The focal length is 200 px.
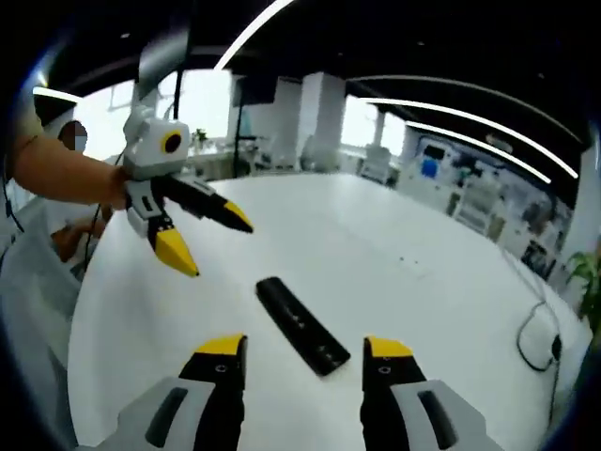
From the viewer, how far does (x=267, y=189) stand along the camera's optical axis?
668 mm

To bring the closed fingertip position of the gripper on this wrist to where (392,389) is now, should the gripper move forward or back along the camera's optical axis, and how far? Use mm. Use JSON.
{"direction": "back", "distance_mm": 77}

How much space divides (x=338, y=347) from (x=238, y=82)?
7.140ft

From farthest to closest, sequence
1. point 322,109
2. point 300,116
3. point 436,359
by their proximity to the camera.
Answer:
point 300,116, point 322,109, point 436,359

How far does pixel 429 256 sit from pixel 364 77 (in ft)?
14.093

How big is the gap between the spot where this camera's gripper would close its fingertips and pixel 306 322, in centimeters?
8.6

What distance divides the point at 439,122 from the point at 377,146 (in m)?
2.720

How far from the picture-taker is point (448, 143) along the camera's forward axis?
10.097ft

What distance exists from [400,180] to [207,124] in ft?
11.097

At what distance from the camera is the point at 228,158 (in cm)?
188.0

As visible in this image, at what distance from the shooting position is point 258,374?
0.520 feet

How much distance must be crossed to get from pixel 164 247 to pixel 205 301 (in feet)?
0.369

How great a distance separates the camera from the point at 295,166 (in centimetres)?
247.4

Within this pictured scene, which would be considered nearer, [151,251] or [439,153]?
[151,251]

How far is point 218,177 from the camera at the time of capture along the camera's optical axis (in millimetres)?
1940

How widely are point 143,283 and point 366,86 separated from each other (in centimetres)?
503.1

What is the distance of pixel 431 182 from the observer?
2122 mm

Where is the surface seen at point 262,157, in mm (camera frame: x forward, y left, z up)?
(2165, 471, 988)

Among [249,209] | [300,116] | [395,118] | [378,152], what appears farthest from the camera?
[395,118]

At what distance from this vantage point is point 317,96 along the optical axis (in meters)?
3.041

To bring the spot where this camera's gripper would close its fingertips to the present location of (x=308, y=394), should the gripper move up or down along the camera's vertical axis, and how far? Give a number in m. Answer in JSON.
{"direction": "down", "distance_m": 0.087}

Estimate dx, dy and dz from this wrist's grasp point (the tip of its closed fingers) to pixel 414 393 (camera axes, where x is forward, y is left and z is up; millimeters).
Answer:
(-83, -27, 4)

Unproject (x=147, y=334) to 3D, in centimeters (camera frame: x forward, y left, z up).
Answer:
(16.1, 18.1, -11.0)

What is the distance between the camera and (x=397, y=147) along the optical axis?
4.269 m

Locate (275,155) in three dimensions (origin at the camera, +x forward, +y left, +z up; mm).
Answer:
(2320, 337, 1077)

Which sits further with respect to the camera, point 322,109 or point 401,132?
point 401,132

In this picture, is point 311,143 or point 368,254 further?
point 311,143
